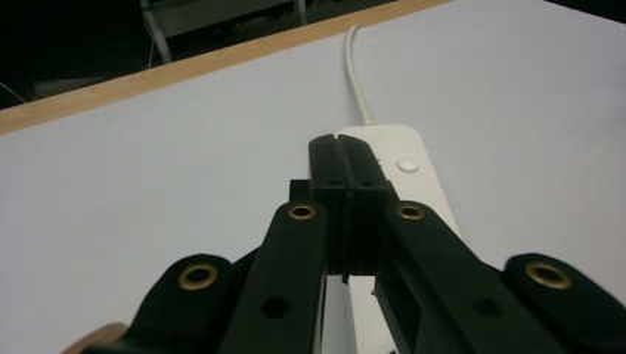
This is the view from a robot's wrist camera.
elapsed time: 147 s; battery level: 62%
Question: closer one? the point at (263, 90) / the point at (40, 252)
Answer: The point at (40, 252)

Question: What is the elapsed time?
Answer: The elapsed time is 147 s.

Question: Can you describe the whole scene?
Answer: A black gripper with its fingers together reaches over a white, elongated object that has a round button and a white cord. The object rests on a pale, plain surface with a wood-coloured strip along its far edge. Beyond that edge the background is dark, with part of a grey frame visible.

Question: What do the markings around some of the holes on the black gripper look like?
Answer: They are brass-coloured rings.

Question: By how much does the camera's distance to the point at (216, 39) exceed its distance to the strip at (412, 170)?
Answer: 177.8 cm

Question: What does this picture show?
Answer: A black two-fingered gripper is positioned over a white, elongated device with a cord on a pale tabletop.

